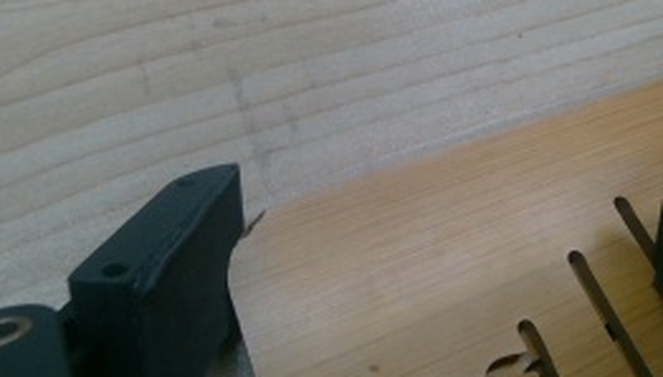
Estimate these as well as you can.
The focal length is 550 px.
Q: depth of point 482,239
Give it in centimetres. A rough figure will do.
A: Around 9 centimetres
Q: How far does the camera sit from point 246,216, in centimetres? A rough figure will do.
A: Around 11 centimetres
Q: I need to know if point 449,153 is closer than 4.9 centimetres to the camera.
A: No
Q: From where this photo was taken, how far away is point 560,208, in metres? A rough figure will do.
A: Around 0.09 metres
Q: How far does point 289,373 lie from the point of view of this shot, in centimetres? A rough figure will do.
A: Around 8 centimetres
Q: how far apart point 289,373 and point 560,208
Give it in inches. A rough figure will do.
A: Around 2 inches
